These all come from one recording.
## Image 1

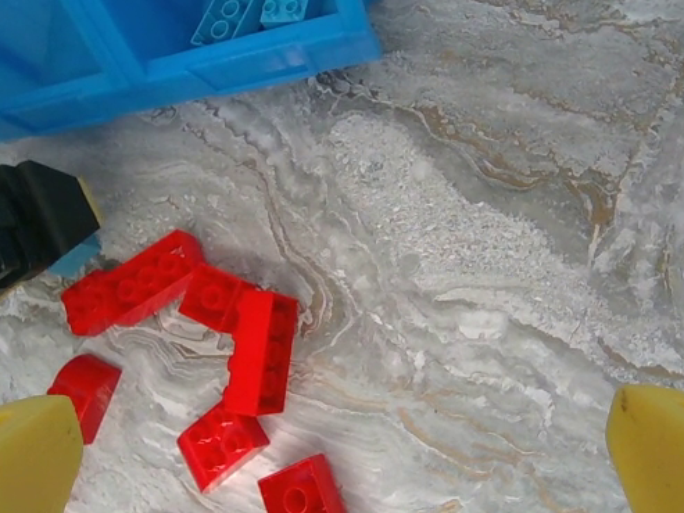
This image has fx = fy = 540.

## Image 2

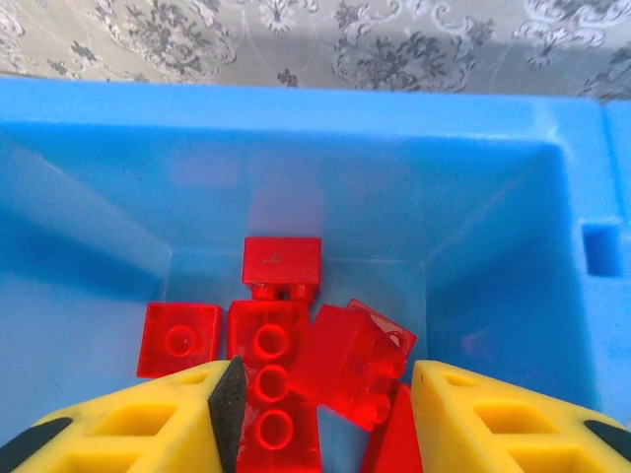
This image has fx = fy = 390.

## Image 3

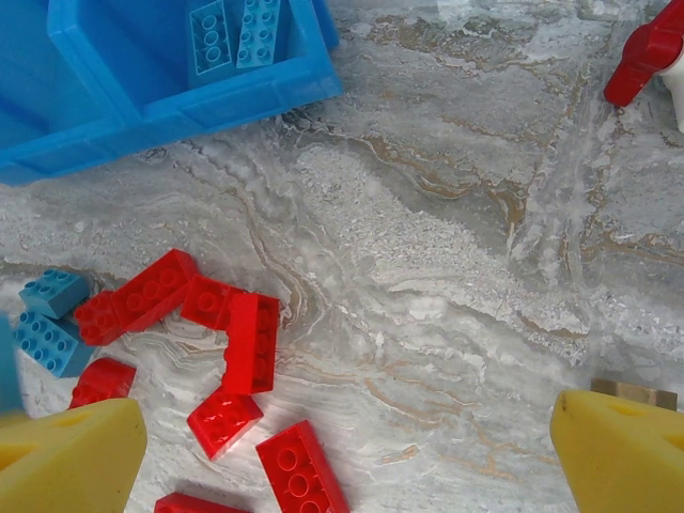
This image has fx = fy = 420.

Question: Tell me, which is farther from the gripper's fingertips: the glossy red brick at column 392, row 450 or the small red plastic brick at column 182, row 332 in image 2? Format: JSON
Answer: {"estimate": "small red plastic brick"}

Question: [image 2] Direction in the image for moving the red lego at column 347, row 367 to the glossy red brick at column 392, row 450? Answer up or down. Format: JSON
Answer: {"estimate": "down"}

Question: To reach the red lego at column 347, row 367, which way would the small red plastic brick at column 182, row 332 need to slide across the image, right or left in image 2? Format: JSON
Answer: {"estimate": "right"}

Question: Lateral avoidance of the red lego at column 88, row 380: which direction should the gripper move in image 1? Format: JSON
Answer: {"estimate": "right"}

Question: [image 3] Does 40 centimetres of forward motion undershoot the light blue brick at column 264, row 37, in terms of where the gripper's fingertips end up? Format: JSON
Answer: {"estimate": false}

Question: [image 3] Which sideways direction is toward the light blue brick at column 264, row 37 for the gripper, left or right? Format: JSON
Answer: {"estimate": "left"}

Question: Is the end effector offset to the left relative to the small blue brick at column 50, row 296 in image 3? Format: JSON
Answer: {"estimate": false}

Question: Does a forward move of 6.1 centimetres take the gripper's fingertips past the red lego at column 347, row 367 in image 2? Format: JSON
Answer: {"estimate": true}

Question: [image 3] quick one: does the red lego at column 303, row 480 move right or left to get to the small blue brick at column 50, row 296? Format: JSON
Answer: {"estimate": "left"}

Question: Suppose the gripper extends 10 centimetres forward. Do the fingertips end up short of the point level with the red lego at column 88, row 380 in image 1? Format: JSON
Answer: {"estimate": true}

